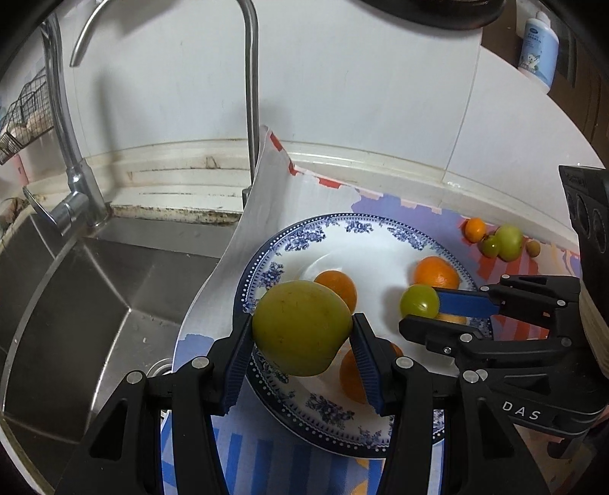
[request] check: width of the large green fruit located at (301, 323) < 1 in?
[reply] No
